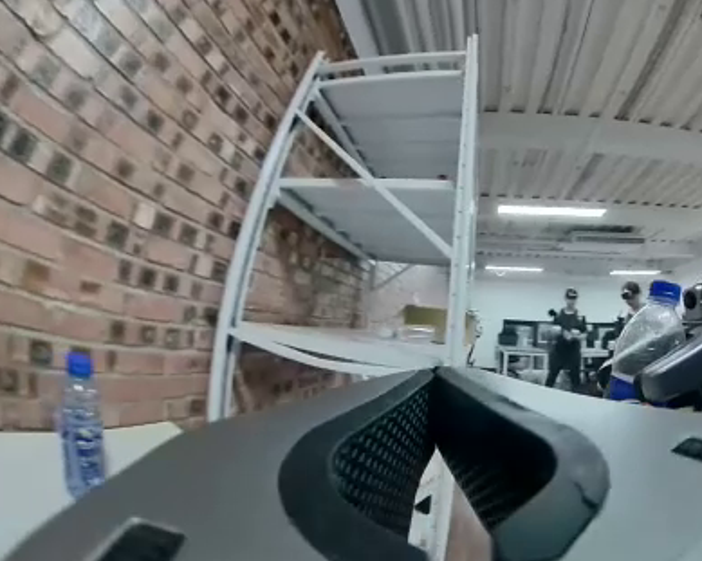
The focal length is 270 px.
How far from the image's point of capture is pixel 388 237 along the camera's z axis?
1.112m

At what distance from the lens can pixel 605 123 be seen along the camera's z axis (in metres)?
1.448

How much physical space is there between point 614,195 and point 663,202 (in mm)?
902

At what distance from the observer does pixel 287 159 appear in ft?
3.033

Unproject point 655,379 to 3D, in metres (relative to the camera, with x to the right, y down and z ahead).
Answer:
(0.192, 0.082, 0.109)

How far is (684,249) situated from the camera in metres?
2.448

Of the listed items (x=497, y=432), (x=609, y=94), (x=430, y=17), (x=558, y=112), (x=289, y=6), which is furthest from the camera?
(x=558, y=112)

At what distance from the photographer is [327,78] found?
89.2 centimetres

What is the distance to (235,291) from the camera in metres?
0.750

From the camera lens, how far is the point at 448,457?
99mm

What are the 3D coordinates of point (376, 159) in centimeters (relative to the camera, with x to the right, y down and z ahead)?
(10.7, -61.0, 130.1)

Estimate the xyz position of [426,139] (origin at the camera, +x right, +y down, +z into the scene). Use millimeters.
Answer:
(301, -602, 1031)

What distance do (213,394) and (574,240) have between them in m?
5.023

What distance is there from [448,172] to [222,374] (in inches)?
48.86

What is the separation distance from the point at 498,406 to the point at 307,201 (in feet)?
2.974

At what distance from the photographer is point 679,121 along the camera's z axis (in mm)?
1003

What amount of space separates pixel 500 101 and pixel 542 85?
16.07 inches

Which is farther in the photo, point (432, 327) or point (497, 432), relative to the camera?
point (432, 327)

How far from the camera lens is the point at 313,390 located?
4.051 feet

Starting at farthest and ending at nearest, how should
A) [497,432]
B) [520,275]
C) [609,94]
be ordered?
[520,275], [609,94], [497,432]

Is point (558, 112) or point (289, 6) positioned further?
point (558, 112)

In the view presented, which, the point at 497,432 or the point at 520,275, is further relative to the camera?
the point at 520,275

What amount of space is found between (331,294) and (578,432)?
1287mm
